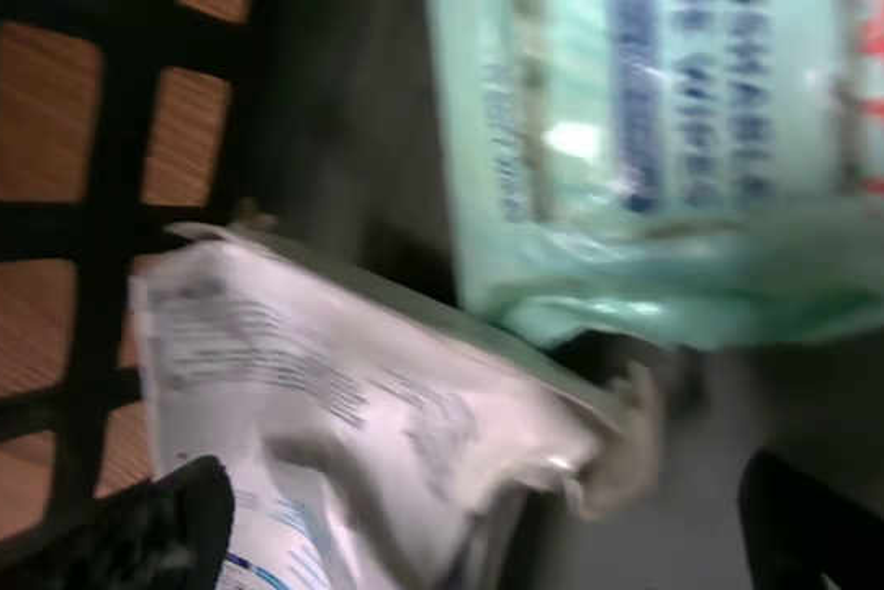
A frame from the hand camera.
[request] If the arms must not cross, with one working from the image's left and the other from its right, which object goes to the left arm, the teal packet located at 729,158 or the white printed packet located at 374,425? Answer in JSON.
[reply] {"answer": "the white printed packet"}
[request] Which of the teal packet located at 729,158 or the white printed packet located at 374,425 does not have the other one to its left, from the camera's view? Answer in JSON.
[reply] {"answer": "the white printed packet"}
